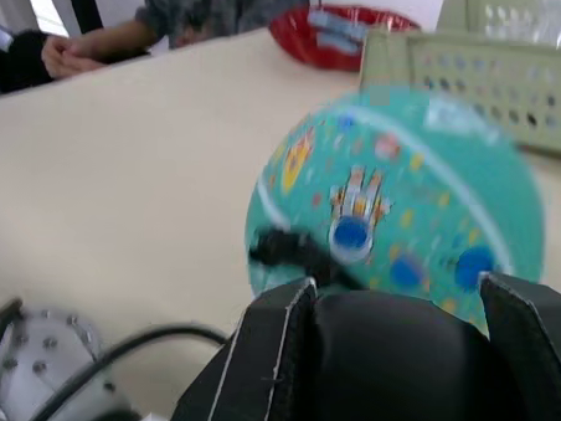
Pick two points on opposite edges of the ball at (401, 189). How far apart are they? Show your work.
Actual span ≈ 14.7 cm
Endpoints: (278, 147), (543, 239)
Apparent span = √((543 - 278)² + (239 - 147)²) = 281 px
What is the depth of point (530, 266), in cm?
24.5
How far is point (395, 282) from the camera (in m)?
0.220
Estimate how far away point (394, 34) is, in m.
0.498
